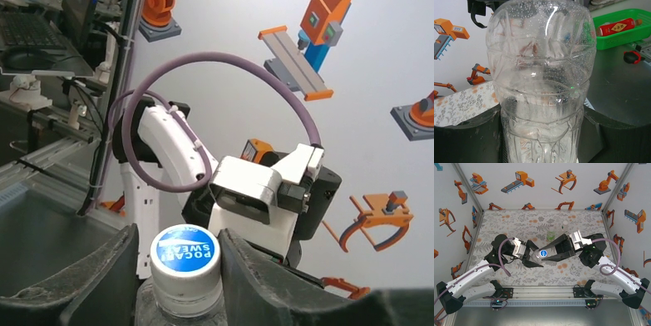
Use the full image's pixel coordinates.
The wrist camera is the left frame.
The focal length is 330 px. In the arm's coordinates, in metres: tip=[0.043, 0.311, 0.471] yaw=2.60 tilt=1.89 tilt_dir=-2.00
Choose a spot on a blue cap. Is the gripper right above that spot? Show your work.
Blue cap: pixel (185, 250)
Spot straight below the gripper: (177, 234)
Error right in the image ≈ 0.001 m
Error up in the image ≈ -0.018 m
Image right, in the arm's axes = (cos(yaw), sin(yaw)) = (cos(2.60), sin(2.60)) = (-0.857, 0.516)
Image up, in the arm's axes = (-sin(yaw), cos(yaw)) = (-0.516, -0.857)
Move = error right × image right + error up × image up = 0.001 × (-0.857, 0.516) + (-0.018) × (-0.516, -0.857) = (0.008, 0.016) m
Goal = tip + move = (0.043, 0.311) + (0.008, 0.016) = (0.051, 0.327) m
Length of the move = √(0.008² + 0.016²) = 0.018 m
Lined up (within 0.02 m)? 0.018 < 0.02, so yes
